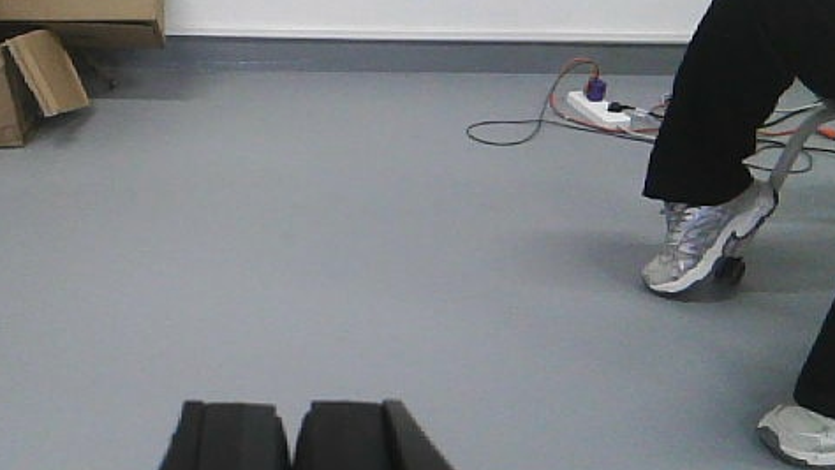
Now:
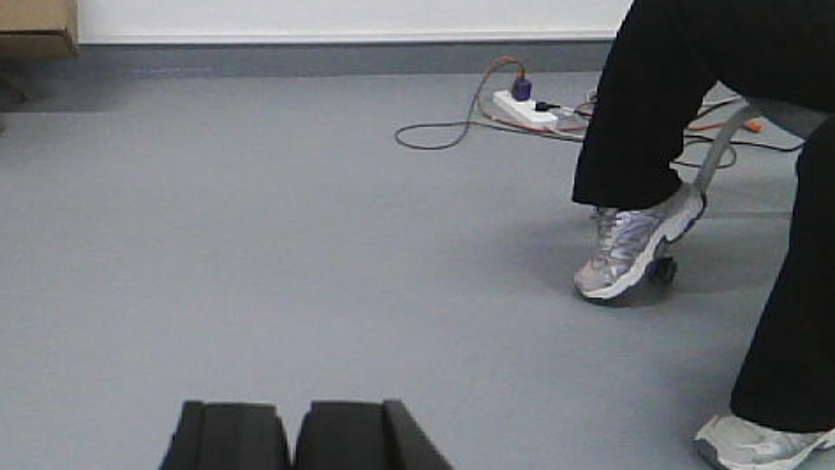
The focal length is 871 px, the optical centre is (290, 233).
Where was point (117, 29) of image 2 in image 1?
[202, 21]
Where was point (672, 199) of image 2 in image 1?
[742, 196]
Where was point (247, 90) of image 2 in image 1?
[323, 84]
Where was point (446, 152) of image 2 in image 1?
[517, 148]
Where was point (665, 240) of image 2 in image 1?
[734, 236]
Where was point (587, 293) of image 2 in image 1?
[654, 286]
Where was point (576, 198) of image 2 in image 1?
[647, 193]
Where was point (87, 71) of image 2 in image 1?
[172, 61]
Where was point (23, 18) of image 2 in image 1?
[116, 8]
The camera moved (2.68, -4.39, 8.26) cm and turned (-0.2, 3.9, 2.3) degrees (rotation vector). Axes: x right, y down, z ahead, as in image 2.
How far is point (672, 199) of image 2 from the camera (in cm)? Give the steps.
Same point in image 1: (742, 196)
Lens distortion: small
Without the rotation = (742, 196) rotated by (0.2, -3.9, -2.3) degrees = (667, 178)
Shift in y = 178 − 199 = -21 px
Pixels from centre = 178 − 233 = -55 px
Depth = (focal length × move down − pixels from centre × move ahead) ÷ shift = (871 × (-4.39) − (-55) × 8.26) ÷ (-21) = (-3823.69 − (-454.3)) ÷ (-21) = -3369.39 ÷ (-21) = 160.4 cm
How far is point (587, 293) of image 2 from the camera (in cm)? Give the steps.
Same point in image 1: (654, 286)
Lens distortion: small
Without the rotation = (654, 286) rotated by (0.2, -3.9, -2.3) degrees = (588, 269)
Shift in y = 269 − 293 = -24 px
Pixels from centre = 269 − 233 = 36 px
Depth = (focal length × move down − pixels from centre × move ahead) ÷ shift = (871 × (-4.39) − 36 × 8.26) ÷ (-24) = (-3823.69 − 297.36) ÷ (-24) = -4121.05 ÷ (-24) = 171.7 cm
